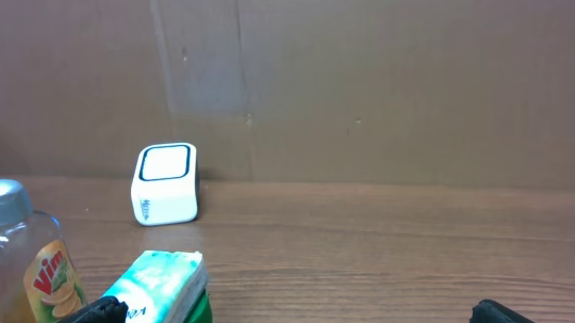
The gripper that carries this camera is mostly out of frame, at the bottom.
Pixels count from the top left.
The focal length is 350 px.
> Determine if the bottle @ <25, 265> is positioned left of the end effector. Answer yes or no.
Yes.
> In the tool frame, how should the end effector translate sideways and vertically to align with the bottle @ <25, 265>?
Move 0.209 m left and 0.084 m down.
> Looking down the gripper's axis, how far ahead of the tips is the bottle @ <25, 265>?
Around 0.133 m forward.
